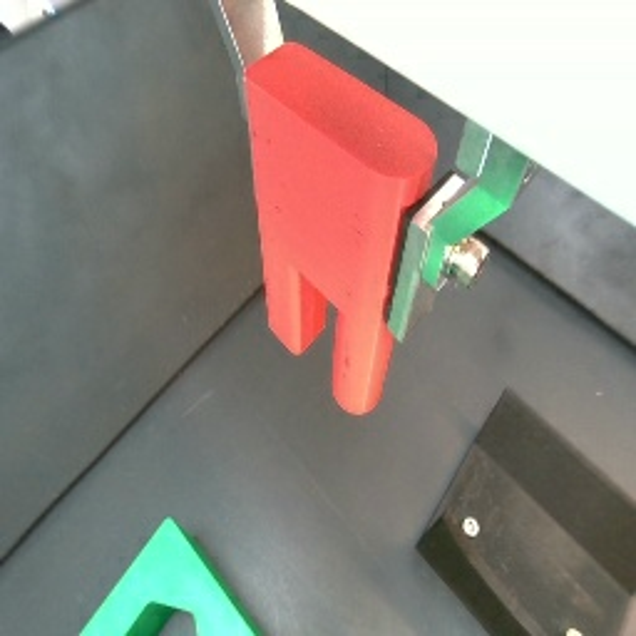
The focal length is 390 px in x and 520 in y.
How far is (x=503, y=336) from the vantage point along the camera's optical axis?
0.35 m

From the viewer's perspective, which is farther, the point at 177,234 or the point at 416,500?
the point at 177,234

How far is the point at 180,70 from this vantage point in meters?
0.31

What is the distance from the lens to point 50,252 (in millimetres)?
276

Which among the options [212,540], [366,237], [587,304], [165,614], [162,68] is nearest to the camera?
[366,237]

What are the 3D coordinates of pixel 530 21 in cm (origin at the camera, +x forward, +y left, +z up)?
(6.1, -3.5, 3.5)

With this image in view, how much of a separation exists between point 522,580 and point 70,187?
379 millimetres

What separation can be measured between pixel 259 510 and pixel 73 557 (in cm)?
13.7

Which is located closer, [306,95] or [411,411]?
[306,95]

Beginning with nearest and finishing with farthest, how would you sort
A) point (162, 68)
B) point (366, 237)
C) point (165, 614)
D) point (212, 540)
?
point (366, 237) → point (165, 614) → point (212, 540) → point (162, 68)

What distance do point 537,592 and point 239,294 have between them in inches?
11.16

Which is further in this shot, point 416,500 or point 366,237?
point 416,500

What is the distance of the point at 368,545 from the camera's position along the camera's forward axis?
0.28m

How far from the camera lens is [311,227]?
0.14 m

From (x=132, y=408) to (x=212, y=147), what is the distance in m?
0.18

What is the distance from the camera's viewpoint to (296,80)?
0.416ft

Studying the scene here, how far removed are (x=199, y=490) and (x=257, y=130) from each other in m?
0.23

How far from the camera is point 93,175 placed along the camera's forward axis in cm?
28.7

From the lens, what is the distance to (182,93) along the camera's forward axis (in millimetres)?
316

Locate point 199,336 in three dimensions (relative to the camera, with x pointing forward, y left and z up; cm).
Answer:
(33.8, 9.6, -1.0)

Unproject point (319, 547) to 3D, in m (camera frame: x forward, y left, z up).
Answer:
(0.280, -0.006, -0.123)

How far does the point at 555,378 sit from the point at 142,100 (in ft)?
1.25

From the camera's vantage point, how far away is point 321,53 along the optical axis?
38.2 centimetres
